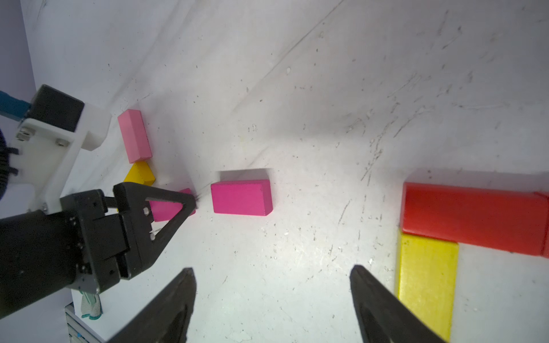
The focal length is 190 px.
Query: Which one, up or down in the camera frame, makes the tool point straight at the red block at column 475, row 217?
Result: up
Query: Where does the red block at column 475, row 217 sit laterally compared with the fingertips (inches)? Roughly is fine. Spell it out.
Result: right five inches
